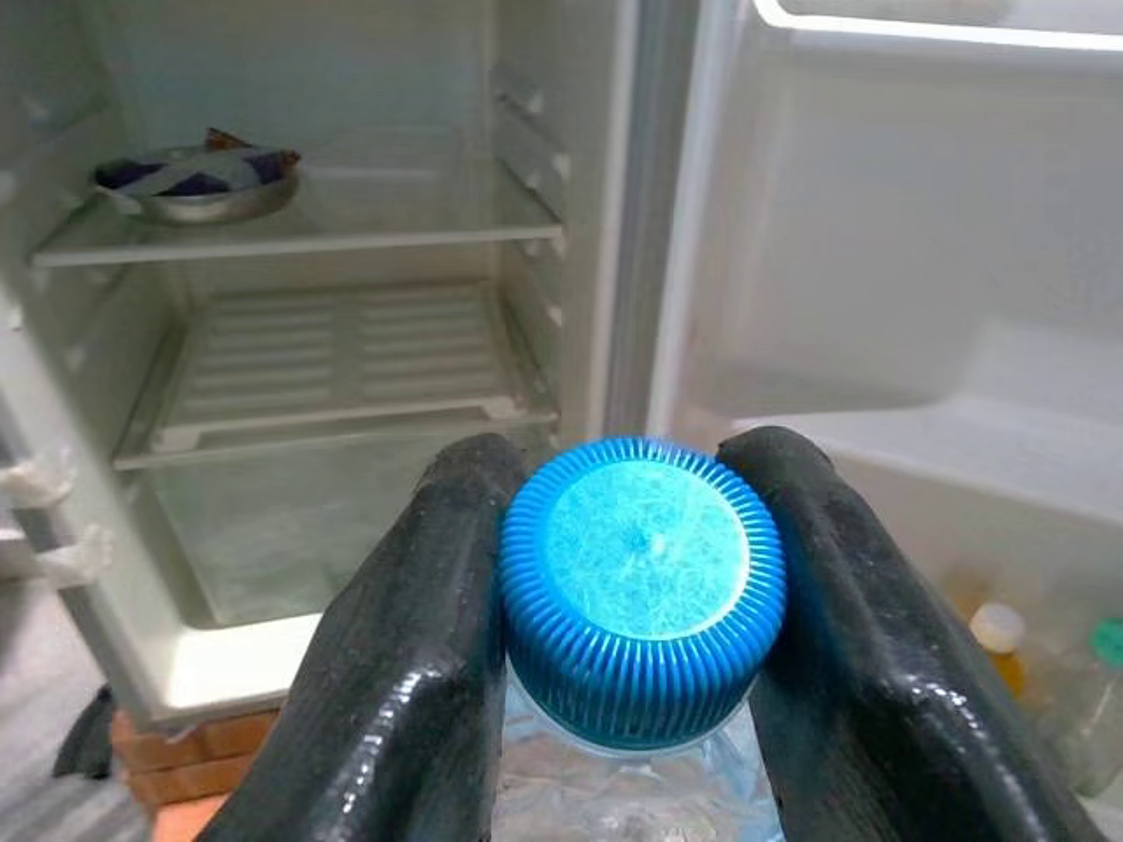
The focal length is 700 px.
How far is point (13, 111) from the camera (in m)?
0.50
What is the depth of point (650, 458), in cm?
8.0
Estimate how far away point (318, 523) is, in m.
0.70
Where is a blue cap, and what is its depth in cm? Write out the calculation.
Location: (641, 562)
Endpoints: (643, 439), (643, 749)
Size in the image = 749 - 439 = 310 px
Actual size ≈ 3.3 cm
Depth = focal length × actual size / size in the image = 700 × 3.3 / 310 = 7.5 cm
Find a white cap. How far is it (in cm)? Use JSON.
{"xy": [995, 623], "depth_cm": 46.7}
